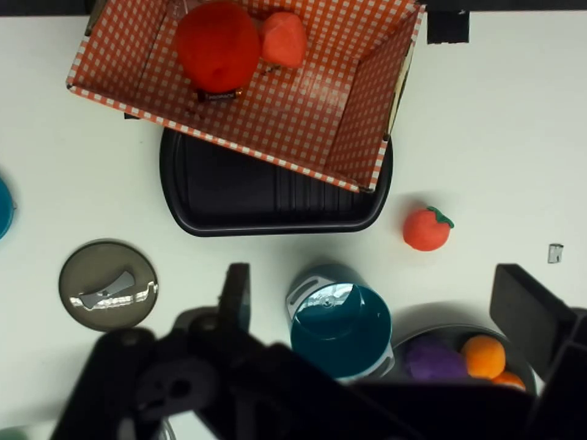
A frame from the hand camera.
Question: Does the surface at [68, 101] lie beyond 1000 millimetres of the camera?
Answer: no

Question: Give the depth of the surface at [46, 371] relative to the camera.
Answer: 54.4 centimetres.

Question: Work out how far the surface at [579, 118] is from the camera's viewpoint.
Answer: Around 56.0 centimetres.

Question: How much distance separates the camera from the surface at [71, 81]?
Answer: 35.9 centimetres.

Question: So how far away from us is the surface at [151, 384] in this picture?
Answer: Approximately 10.7 centimetres.

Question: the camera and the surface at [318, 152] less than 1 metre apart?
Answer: yes

